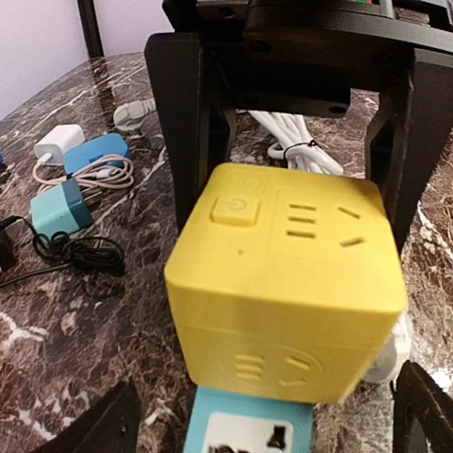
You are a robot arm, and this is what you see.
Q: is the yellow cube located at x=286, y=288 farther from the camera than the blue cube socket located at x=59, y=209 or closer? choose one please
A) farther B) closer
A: B) closer
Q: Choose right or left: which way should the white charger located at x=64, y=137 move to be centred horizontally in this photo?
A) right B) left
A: A) right
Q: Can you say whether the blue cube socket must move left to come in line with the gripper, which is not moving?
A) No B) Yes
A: A) No
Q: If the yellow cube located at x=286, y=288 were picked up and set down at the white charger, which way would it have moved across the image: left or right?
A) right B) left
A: B) left
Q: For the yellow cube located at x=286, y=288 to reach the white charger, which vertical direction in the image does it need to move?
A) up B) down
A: A) up
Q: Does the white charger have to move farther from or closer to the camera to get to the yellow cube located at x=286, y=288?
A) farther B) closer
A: B) closer
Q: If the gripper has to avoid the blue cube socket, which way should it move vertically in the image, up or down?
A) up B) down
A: B) down
